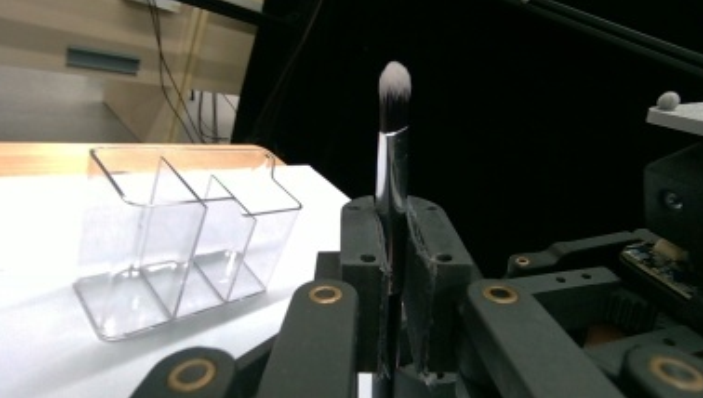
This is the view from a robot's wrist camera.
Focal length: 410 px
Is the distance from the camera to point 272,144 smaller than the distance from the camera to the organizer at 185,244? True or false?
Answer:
false
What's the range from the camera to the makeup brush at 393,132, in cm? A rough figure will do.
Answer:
9 centimeters
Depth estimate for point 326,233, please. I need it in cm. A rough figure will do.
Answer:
45 centimeters
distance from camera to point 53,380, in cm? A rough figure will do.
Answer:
21 centimeters
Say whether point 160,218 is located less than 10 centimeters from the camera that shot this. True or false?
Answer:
false
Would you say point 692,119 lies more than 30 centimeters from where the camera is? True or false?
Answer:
false
